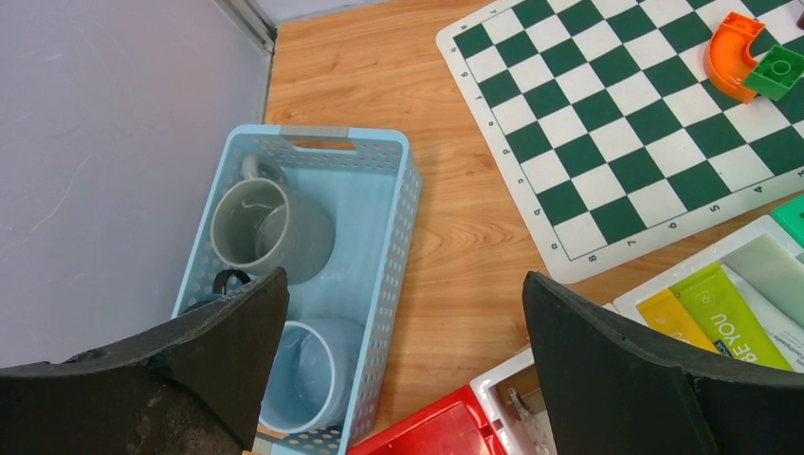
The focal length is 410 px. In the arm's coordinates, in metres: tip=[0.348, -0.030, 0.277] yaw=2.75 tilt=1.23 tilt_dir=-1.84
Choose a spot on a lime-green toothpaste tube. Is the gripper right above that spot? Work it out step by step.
Lime-green toothpaste tube: pixel (707, 294)
Going straight down, the gripper lands at: (491, 335)
Offset right in the image ≈ 0.174 m
Offset up in the image ≈ 0.026 m
Image right, in the arm's axes = (cos(yaw), sin(yaw)) = (cos(2.75), sin(2.75)) = (-0.924, 0.382)
Image up, in the arm's axes = (-sin(yaw), cos(yaw)) = (-0.382, -0.924)
Move = offset right × image right + offset up × image up = 0.174 × (-0.924, 0.382) + 0.026 × (-0.382, -0.924) = (-0.171, 0.042) m
Goal = tip + move = (0.348, -0.030) + (-0.171, 0.042) = (0.177, 0.012) m
Distance to move = √((-0.171)² + 0.042²) = 0.176 m
Lined up (within 0.02 m)? 0.176 ≥ 0.02, so no
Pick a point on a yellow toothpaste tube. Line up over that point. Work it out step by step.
Yellow toothpaste tube: pixel (663, 312)
Going straight down, the gripper lands at: (491, 335)
Offset right in the image ≈ 0.141 m
Offset up in the image ≈ 0.014 m
Image right, in the arm's axes = (cos(yaw), sin(yaw)) = (cos(2.75), sin(2.75)) = (-0.924, 0.382)
Image up, in the arm's axes = (-sin(yaw), cos(yaw)) = (-0.382, -0.924)
Move = offset right × image right + offset up × image up = 0.141 × (-0.924, 0.382) + 0.014 × (-0.382, -0.924) = (-0.136, 0.041) m
Goal = tip + move = (0.348, -0.030) + (-0.136, 0.041) = (0.212, 0.011) m
Distance to move = √((-0.136)² + 0.041²) = 0.142 m
Lined up already (within 0.02 m)? 0.142 ≥ 0.02, so no
